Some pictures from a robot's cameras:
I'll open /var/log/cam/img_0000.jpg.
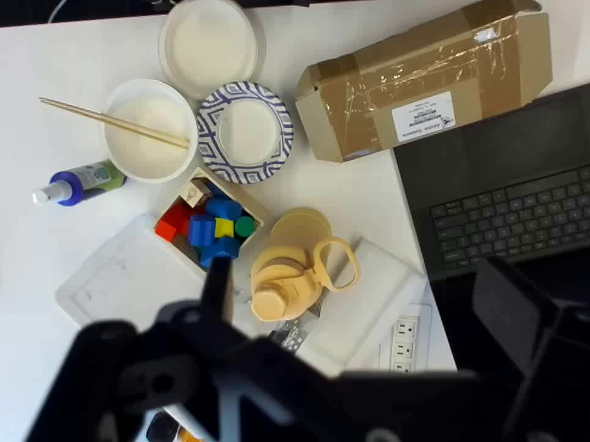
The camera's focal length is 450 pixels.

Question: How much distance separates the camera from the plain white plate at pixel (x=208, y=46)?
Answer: 0.676 m

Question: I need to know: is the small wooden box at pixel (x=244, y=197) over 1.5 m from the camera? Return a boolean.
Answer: False

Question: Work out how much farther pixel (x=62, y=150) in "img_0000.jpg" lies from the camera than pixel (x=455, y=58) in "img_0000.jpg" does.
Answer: 0.176 m

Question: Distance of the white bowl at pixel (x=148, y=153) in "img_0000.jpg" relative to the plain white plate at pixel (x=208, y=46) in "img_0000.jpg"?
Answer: 0.191 m

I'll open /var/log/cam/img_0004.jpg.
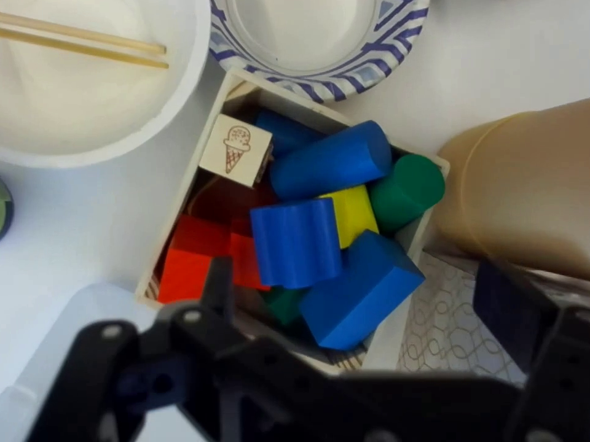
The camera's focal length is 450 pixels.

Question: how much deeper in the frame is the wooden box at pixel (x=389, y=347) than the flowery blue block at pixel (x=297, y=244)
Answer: 0.099 m

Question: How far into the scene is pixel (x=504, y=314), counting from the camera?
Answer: 0.144 m

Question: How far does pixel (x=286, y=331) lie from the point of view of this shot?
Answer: 0.285 m

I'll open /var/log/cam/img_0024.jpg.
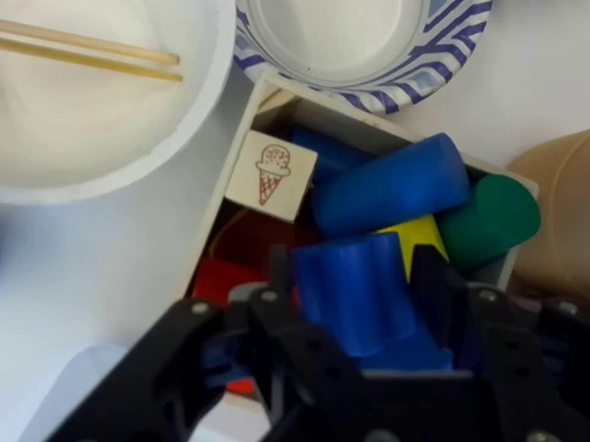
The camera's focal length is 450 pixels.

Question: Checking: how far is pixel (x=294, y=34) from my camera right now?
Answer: 0.254 m

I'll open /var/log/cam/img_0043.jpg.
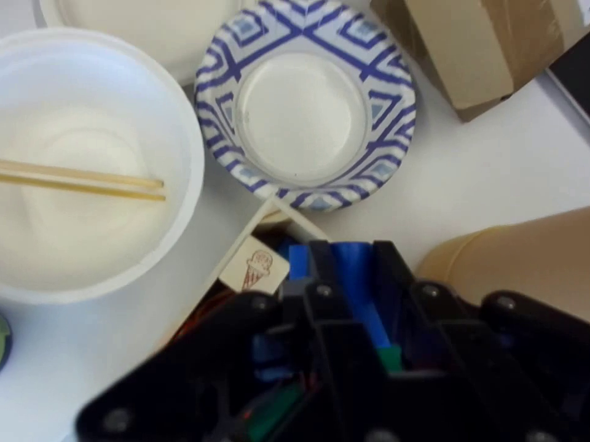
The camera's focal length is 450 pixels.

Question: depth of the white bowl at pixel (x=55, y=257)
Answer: 0.272 m

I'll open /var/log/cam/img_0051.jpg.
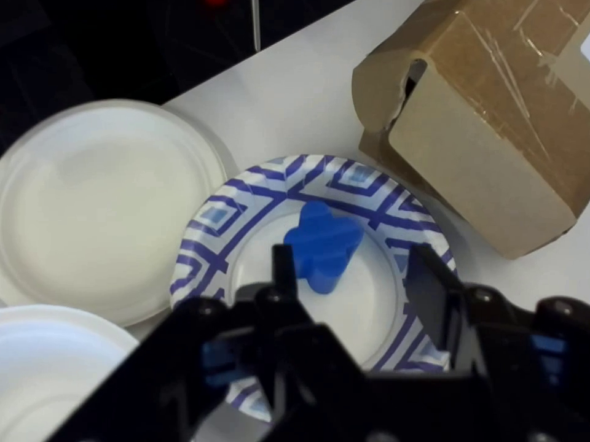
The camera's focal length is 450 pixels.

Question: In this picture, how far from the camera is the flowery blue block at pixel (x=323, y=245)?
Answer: 0.232 m

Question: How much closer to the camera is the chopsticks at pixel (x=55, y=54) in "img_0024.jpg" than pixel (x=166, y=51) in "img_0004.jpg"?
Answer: 0.077 m

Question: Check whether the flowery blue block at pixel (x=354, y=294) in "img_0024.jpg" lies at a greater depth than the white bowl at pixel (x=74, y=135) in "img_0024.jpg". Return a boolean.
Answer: False

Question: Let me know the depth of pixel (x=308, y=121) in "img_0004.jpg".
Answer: 0.264 m

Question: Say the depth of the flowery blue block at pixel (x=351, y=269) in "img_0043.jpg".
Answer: 0.166 m

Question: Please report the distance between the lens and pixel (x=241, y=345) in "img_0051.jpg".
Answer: 0.117 m

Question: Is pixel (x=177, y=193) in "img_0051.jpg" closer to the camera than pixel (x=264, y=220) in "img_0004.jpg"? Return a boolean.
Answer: False

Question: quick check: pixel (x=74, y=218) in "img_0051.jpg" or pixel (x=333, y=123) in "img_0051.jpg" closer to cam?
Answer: Pixel (x=74, y=218) in "img_0051.jpg"

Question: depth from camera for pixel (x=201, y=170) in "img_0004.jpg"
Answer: 0.260 m

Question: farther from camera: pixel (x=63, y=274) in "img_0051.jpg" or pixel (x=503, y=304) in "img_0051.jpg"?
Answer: Pixel (x=63, y=274) in "img_0051.jpg"

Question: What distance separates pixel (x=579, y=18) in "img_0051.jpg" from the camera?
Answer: 0.270 m

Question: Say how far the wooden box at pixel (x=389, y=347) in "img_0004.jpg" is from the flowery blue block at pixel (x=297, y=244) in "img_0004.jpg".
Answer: 0.144 m

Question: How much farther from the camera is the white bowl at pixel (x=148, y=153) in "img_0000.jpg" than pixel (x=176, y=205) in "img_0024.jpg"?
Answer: 0.471 m

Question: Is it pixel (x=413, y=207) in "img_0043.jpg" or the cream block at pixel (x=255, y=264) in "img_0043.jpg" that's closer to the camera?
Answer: The cream block at pixel (x=255, y=264) in "img_0043.jpg"

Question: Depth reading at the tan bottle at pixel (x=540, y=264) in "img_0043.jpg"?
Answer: 0.226 m

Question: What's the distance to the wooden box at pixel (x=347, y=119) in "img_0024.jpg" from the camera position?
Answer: 0.199 m

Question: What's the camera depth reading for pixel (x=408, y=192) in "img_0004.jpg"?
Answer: 0.243 m

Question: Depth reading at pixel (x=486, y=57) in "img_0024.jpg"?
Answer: 0.279 m

